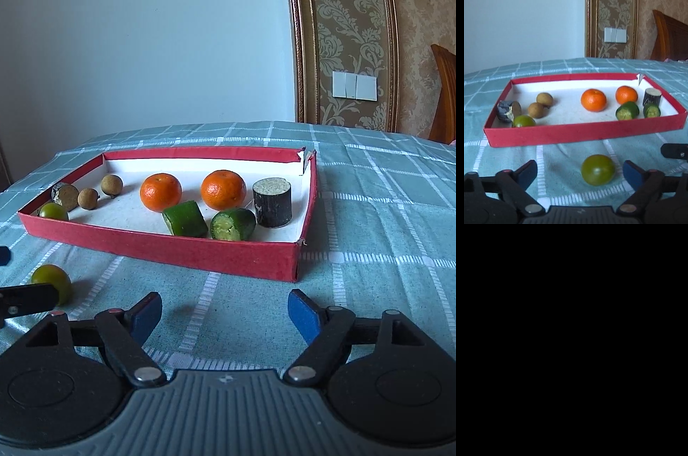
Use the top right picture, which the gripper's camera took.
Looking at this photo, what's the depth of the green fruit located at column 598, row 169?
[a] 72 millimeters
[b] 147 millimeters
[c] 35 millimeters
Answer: b
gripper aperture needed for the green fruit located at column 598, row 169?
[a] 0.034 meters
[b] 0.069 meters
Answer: a
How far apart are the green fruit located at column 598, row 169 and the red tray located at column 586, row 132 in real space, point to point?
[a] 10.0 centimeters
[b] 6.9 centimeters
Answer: b
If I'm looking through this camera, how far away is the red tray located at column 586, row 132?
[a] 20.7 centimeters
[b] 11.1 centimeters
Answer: a
